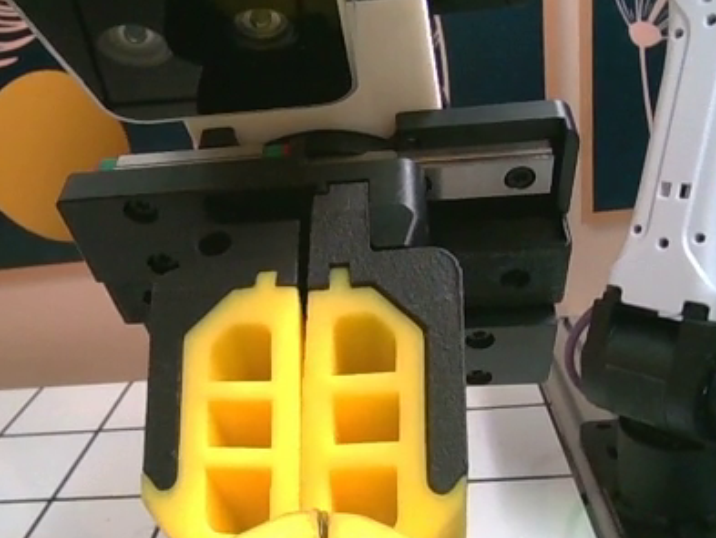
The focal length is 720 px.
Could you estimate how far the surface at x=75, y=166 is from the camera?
29.4 in
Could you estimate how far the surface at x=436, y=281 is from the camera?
4.8 in
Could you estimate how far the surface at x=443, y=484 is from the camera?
4.2 in
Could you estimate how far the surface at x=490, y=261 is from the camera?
6.0 in
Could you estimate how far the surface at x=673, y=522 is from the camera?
17.3 in
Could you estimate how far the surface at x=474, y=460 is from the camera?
21.6 in
